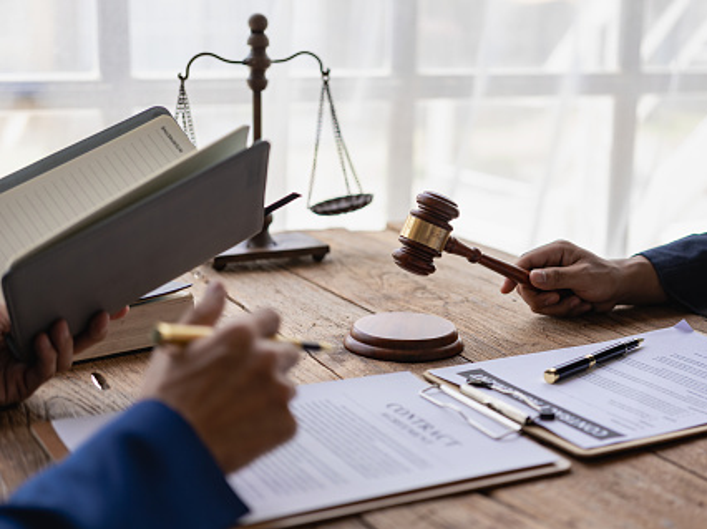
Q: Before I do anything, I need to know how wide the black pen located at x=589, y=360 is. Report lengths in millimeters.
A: 10 millimeters.
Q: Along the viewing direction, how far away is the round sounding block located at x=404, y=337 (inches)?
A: 43.6 inches.
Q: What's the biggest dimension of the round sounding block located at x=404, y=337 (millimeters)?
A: 86 millimeters.
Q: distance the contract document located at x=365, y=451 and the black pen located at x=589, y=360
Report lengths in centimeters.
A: 23.0 centimeters.
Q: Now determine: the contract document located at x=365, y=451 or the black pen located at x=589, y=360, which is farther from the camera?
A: The black pen.
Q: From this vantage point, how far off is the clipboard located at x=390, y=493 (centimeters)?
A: 86.6 centimeters.
